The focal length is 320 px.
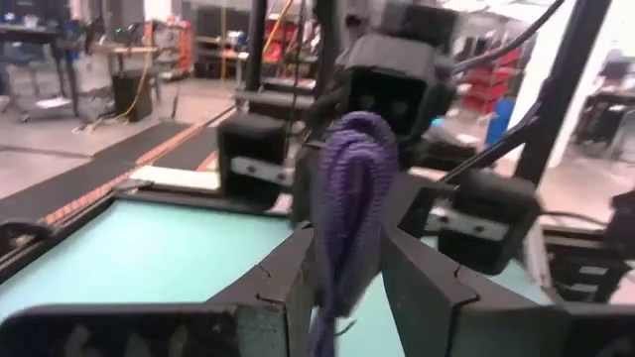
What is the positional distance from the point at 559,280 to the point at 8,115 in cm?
485.2

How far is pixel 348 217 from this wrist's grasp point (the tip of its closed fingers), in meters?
0.02

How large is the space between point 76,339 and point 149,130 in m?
4.00

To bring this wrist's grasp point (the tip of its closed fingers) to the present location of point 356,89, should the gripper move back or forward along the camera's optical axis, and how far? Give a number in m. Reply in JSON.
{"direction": "forward", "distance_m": 0.069}

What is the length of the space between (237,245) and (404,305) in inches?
18.34

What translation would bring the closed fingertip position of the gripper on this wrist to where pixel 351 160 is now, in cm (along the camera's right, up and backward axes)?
(0.2, 2.7, -1.4)

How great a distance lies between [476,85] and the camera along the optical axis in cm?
411.1

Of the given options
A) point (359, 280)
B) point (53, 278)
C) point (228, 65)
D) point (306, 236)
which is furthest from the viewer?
point (228, 65)

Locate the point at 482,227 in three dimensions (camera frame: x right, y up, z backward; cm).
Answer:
(9.5, -2.7, -18.7)

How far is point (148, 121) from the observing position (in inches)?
151.55

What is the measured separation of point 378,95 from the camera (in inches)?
7.00

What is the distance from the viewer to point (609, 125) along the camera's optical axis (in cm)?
404.1

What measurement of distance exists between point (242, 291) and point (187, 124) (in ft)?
13.66

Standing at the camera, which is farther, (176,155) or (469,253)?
(176,155)

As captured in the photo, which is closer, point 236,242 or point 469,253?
point 469,253

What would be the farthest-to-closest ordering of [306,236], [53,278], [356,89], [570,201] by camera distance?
[570,201]
[53,278]
[356,89]
[306,236]

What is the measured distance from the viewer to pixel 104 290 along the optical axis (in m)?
0.40

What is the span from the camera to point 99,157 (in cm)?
274.8

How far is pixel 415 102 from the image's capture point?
17.3 cm

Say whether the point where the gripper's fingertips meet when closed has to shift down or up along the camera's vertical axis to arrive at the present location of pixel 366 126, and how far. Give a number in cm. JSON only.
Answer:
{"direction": "up", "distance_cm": 4.3}

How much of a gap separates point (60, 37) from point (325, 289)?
4.80m

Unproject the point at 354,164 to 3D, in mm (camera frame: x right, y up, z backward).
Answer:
(13, 7, -124)

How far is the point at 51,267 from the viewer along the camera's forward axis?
426 millimetres

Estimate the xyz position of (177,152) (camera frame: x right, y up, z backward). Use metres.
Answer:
(-1.335, 0.274, -2.981)

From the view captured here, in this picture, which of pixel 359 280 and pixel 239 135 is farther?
pixel 239 135

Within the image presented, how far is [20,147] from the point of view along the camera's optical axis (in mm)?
2764
